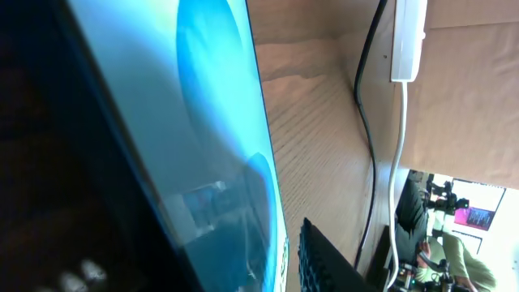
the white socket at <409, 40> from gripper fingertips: 30.3 cm
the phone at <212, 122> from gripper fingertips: 4.8 cm
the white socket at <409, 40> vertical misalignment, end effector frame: up: 4.9 cm
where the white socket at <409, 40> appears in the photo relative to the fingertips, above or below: above
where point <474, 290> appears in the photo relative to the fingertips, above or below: below
